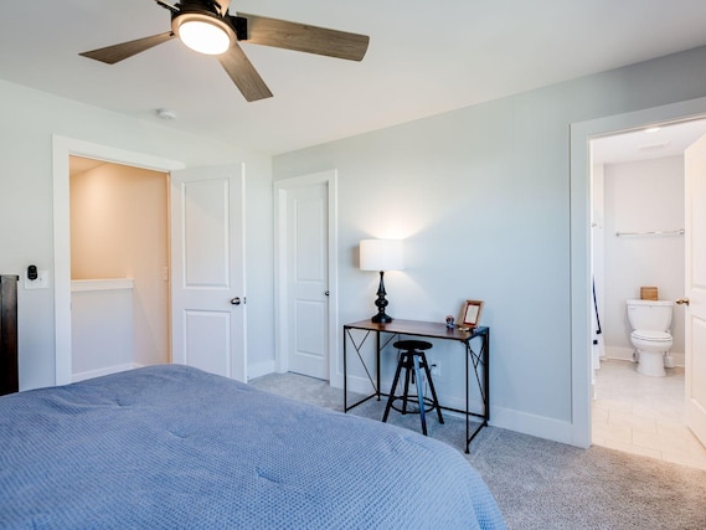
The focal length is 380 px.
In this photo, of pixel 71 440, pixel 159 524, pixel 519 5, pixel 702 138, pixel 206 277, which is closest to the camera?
pixel 159 524

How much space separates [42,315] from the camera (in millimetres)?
2696

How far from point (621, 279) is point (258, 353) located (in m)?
4.33

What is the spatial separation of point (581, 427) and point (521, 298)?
0.89 m

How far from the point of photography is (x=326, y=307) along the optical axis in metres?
3.84

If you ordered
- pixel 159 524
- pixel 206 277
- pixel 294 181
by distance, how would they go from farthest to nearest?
pixel 294 181 > pixel 206 277 > pixel 159 524

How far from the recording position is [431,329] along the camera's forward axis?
2.75 m

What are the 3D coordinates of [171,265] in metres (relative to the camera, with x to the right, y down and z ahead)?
(-1.63, 0.00, 3.47)

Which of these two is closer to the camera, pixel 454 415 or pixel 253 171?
pixel 454 415

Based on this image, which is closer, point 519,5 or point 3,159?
point 519,5

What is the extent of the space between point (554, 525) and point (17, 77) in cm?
394

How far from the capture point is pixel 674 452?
2324mm

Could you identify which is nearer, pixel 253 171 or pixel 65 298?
pixel 65 298

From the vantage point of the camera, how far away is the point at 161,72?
7.82ft

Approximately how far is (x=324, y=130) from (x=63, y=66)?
1837 millimetres

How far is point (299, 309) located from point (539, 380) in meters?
2.39

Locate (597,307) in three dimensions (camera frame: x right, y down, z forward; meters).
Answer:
(2.95, 0.51, 4.48)

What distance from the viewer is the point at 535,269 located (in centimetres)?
258

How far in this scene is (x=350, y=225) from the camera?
3577 millimetres

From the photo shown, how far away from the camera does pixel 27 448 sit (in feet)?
3.49

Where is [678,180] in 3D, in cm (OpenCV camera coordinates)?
(367, -95, 416)

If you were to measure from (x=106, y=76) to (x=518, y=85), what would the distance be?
266cm

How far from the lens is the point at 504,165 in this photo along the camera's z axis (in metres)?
2.70
